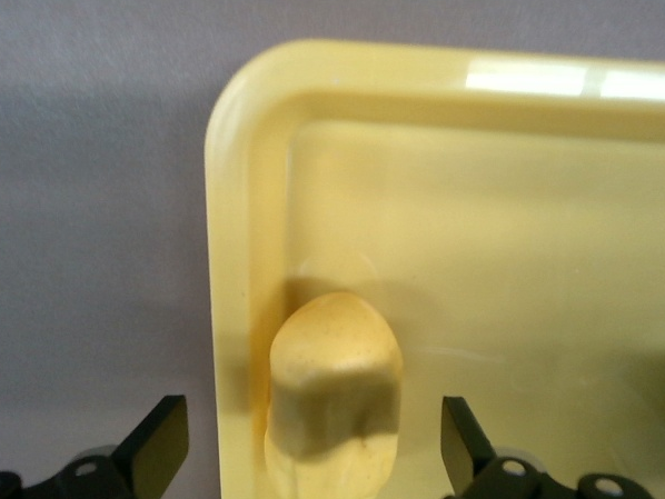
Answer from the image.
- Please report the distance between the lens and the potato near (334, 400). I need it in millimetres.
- 154 millimetres
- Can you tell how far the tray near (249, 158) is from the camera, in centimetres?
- 16.1 centimetres
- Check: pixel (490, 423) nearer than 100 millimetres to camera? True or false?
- false
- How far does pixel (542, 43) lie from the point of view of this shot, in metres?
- 0.153 metres
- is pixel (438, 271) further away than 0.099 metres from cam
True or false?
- true
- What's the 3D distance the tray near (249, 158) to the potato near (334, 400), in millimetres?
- 94 millimetres
